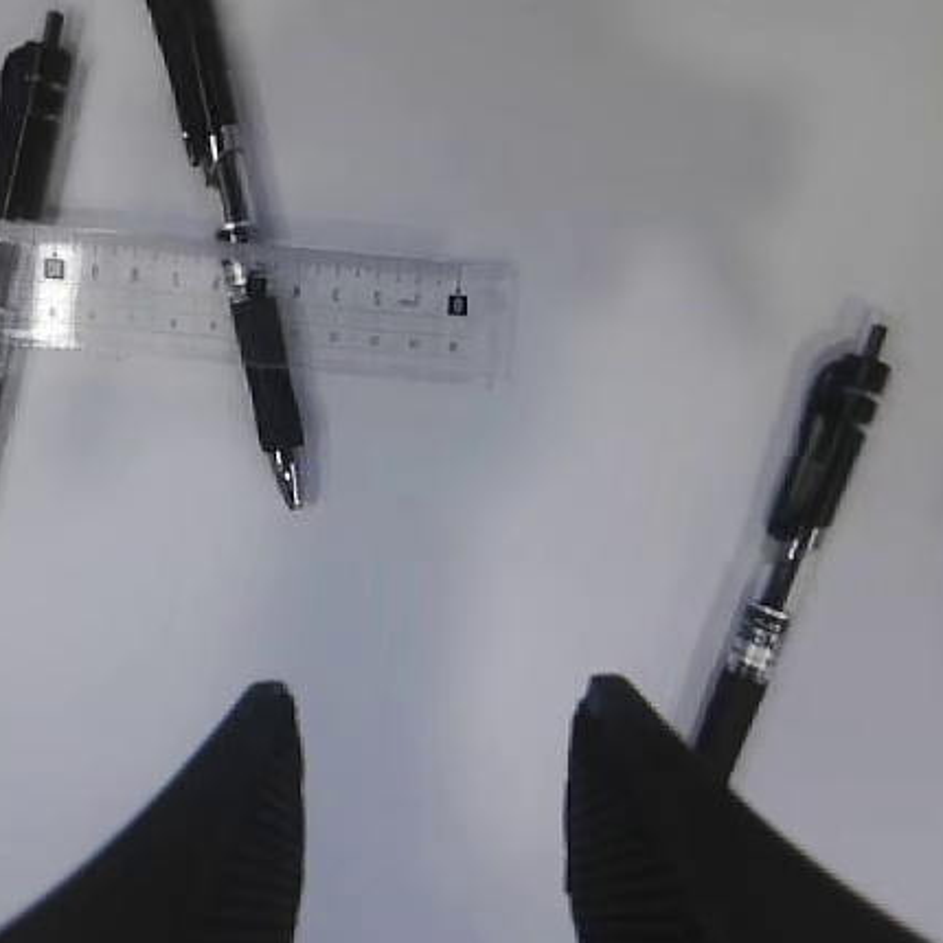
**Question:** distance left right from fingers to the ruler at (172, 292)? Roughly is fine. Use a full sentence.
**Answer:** Seen from the wrist camera, the ruler at (172, 292) is offset from the fingertips by 6 centimetres to the left.

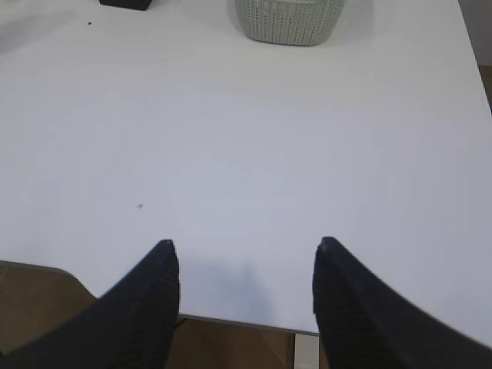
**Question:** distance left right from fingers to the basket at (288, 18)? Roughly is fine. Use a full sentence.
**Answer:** Seen from the wrist camera, the basket at (288, 18) is offset from the fingertips by 6 centimetres to the right.

